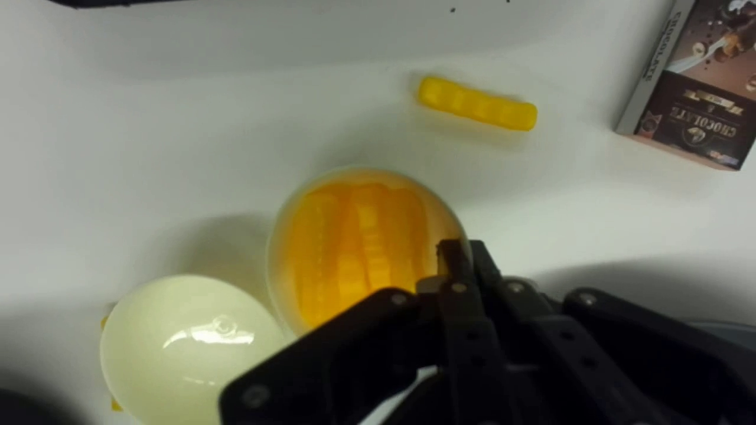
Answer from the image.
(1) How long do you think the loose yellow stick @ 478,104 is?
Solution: 2.1 inches
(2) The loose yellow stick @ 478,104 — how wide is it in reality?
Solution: 0.5 inches
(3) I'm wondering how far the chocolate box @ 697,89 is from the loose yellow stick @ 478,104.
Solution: 3.4 inches
